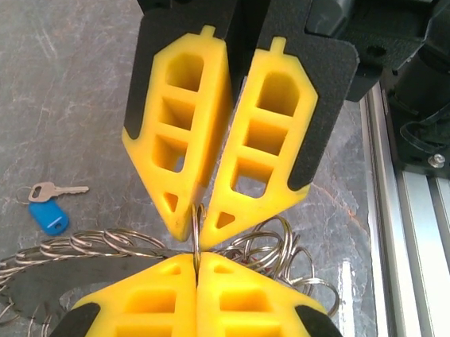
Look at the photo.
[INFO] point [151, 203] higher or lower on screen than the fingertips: higher
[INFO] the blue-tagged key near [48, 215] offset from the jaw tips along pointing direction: 15.2 centimetres
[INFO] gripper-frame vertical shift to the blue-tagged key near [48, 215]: down by 9.6 centimetres
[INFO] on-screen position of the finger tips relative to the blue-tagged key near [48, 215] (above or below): below
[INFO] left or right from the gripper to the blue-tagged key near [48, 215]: left
